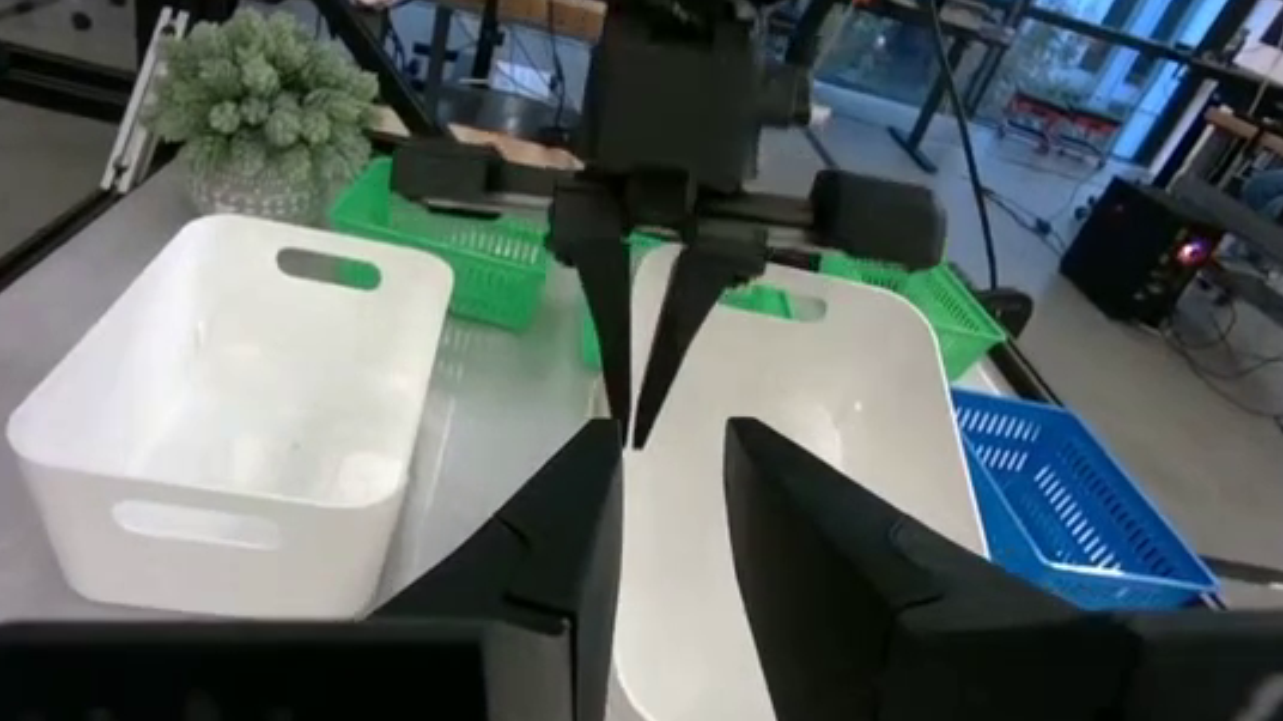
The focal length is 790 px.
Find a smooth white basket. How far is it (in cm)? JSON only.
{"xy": [209, 437], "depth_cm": 39.3}
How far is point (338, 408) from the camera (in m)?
0.433
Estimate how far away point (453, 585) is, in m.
0.062
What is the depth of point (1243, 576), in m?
2.082
